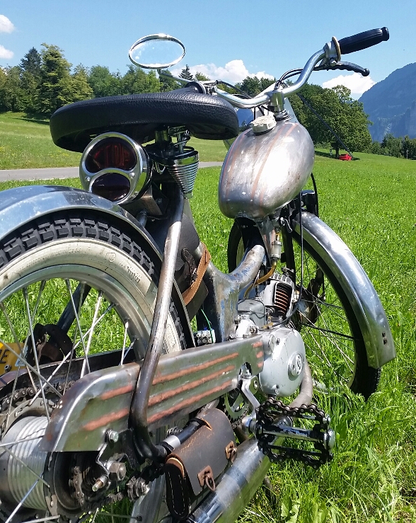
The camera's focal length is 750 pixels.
**Question:** Not the length, the width: how wide is the brake lever?
**Answer:** Around 0.02 m.

**Question:** How wide does the coil spring seen at (185, 175) measure?
**Answer:** Around 0.05 m.

**Question:** What gripper opening do I need for the black handlebar grip?
**Answer:** Around 0.03 m.

